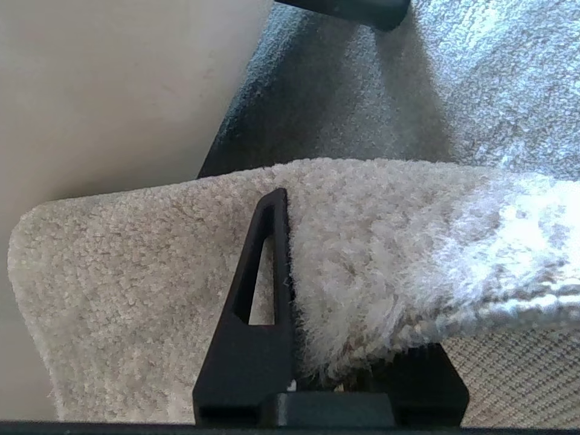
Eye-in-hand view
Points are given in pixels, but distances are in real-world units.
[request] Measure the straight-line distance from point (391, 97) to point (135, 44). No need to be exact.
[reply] 27 cm
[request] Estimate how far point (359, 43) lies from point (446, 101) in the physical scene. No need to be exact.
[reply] 12 cm
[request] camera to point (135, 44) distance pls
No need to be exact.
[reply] 19 cm
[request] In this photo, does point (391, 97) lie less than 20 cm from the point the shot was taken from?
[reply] no
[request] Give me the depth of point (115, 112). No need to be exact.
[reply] 21 cm
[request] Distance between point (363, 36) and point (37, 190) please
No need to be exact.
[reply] 35 cm
